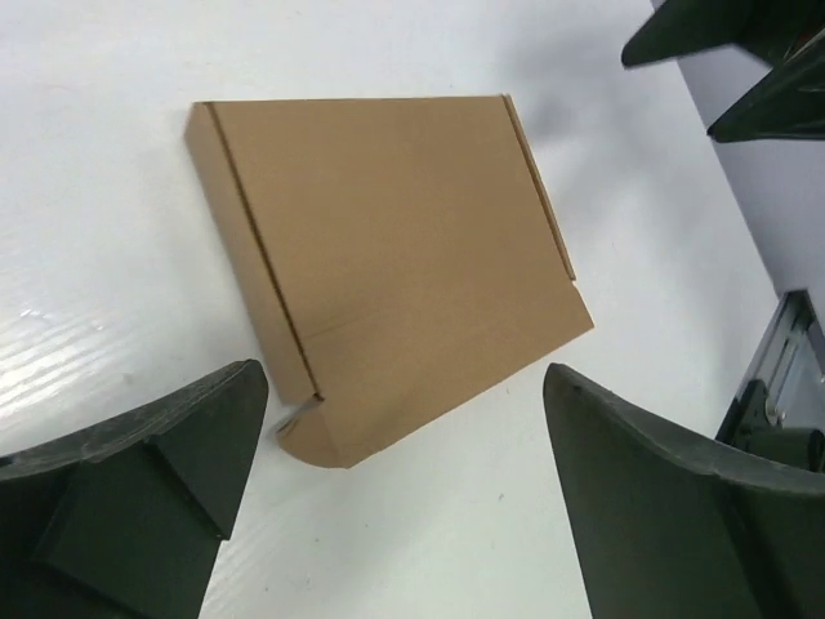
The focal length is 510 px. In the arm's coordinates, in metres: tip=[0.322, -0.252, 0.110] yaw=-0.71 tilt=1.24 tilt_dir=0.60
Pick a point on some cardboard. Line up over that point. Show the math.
Cardboard: at (388, 226)
Going straight down, the gripper lands at: (301, 391)
Gap right in the picture ≈ 0.038 m
Gap up in the picture ≈ 0.083 m
Picture right, in the arm's axes = (cos(yaw), sin(yaw)) = (cos(-0.71), sin(-0.71)) = (0.758, -0.652)
Picture up, in the arm's axes = (-sin(yaw), cos(yaw)) = (0.652, 0.758)
Move = gap right × picture right + gap up × picture up = 0.038 × (0.758, -0.652) + 0.083 × (0.652, 0.758) = (0.083, 0.038) m
Goal = tip + move = (0.322, -0.252) + (0.083, 0.038) = (0.405, -0.214) m
Distance to move = √(0.083² + 0.038²) = 0.091 m
Already lined up (within 0.02 m)? 0.091 ≥ 0.02, so no
